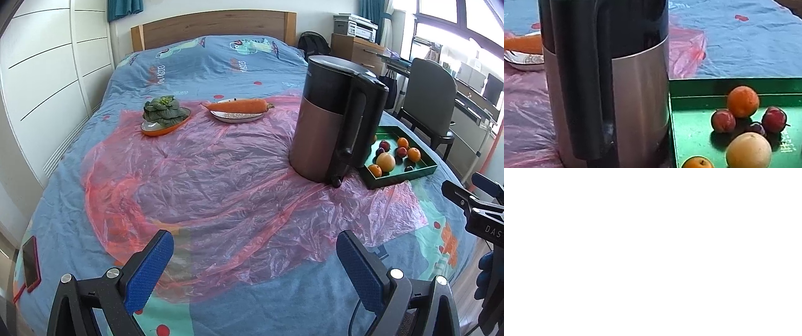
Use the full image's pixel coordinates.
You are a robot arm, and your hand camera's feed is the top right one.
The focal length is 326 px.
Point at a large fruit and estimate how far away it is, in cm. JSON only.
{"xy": [748, 153], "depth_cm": 35.5}
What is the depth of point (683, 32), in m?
0.69
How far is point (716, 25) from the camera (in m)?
0.77
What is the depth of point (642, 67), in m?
0.30
